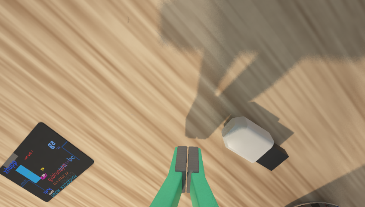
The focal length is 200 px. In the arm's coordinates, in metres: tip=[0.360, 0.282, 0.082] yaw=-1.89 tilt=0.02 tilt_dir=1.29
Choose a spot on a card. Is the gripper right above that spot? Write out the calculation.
Card: at (45, 163)
Spot straight below the gripper: (188, 141)
Offset right in the picture ≈ -0.127 m
Offset up in the picture ≈ -0.034 m
Picture right, in the arm's axes = (cos(yaw), sin(yaw)) = (cos(-1.89), sin(-1.89)) = (-0.314, -0.949)
Picture up, in the arm's axes = (-sin(yaw), cos(yaw)) = (0.949, -0.314)
Move = offset right × picture right + offset up × picture up = -0.127 × (-0.314, -0.949) + (-0.034) × (0.949, -0.314) = (0.008, 0.131) m
Goal = tip + move = (0.360, 0.282) + (0.008, 0.131) = (0.368, 0.413) m
Length of the move = √(0.008² + 0.131²) = 0.131 m
Lined up (within 0.02 m)? 0.131 ≥ 0.02, so no
